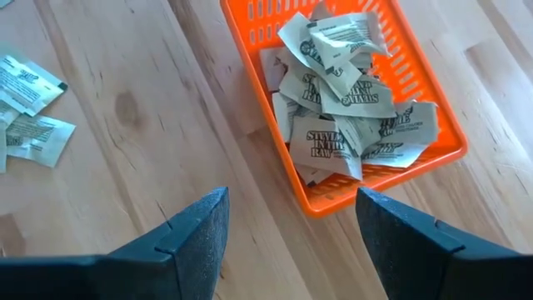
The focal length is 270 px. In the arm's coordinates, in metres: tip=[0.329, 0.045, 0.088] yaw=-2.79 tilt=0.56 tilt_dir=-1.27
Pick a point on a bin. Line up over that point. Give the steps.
Bin: pixel (433, 136)
Going straight down, the gripper lands at: (280, 201)
Offset right in the image ≈ 0.093 m
Offset up in the image ≈ 0.039 m
Image right, in the arm's axes = (cos(yaw), sin(yaw)) = (cos(-2.79), sin(-2.79)) = (-0.939, -0.344)
Image up, in the arm's axes = (-sin(yaw), cos(yaw)) = (0.344, -0.939)
Move = offset right · image right + offset up · image up = 0.093 · (-0.939, -0.344) + 0.039 · (0.344, -0.939) = (-0.074, -0.069) m
Target = tip + move = (0.329, 0.045) + (-0.074, -0.069) = (0.255, -0.024) m
Distance to move = √((-0.074)² + (-0.069)²) = 0.101 m
Lined up already (within 0.02 m)? 0.101 ≥ 0.02, so no
